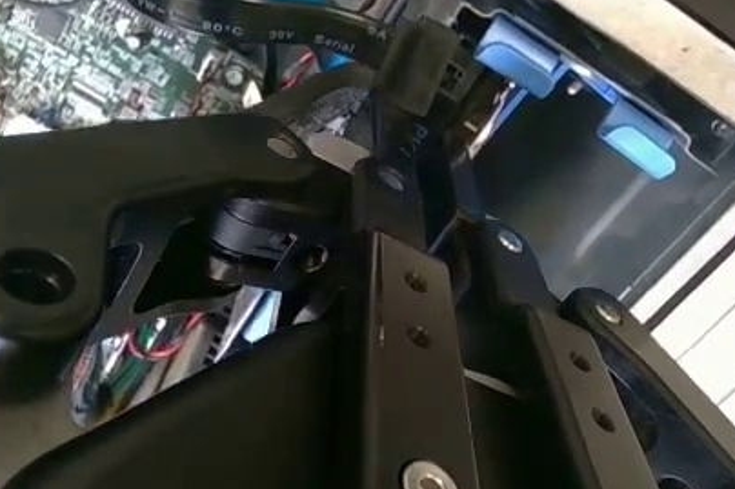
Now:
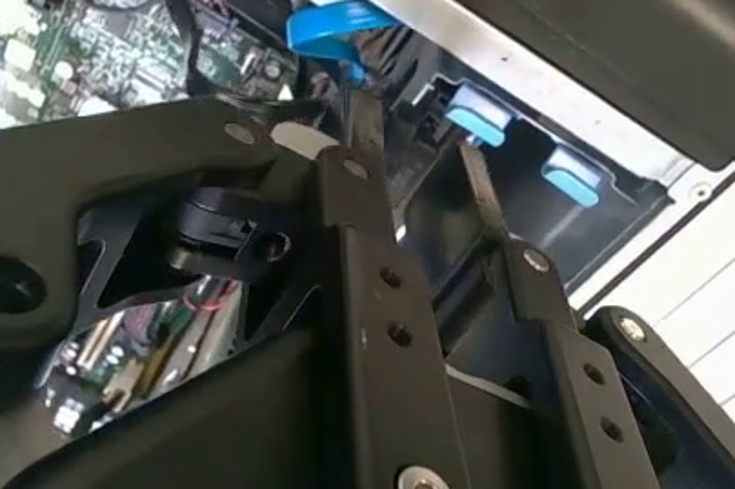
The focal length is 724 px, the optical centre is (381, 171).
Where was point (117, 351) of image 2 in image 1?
hidden
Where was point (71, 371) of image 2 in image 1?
out of view
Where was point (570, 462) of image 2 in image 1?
on the gripper
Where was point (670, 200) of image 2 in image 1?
out of view
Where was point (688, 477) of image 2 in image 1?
on the gripper
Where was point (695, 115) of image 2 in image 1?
out of view
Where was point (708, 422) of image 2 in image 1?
on the gripper
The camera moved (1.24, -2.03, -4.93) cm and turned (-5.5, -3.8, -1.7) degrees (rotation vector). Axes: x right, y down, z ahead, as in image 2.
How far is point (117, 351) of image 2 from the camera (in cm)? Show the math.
Same point in image 1: hidden, so can't triangulate
Estimated depth ≈ 43.9 cm
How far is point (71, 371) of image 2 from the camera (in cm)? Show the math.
Same point in image 1: out of view, so can't triangulate
Estimated depth ≈ 45.2 cm
